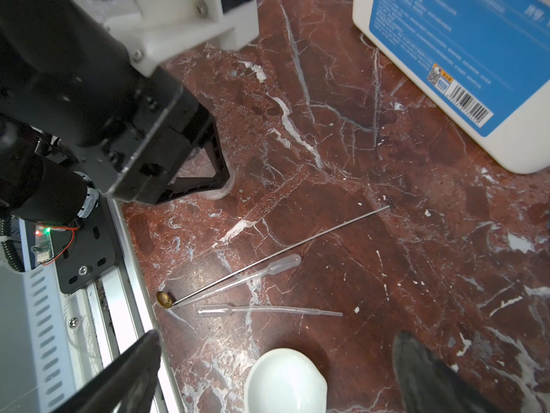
In the plane normal to the approach direction, the tool must move to align with the round white dish at column 284, row 382 by 1.1 centimetres to the right and 12.5 centimetres down.
To be in line with the thin rod at column 284, row 250, the fingertips should slide 1.3 centimetres to the right.
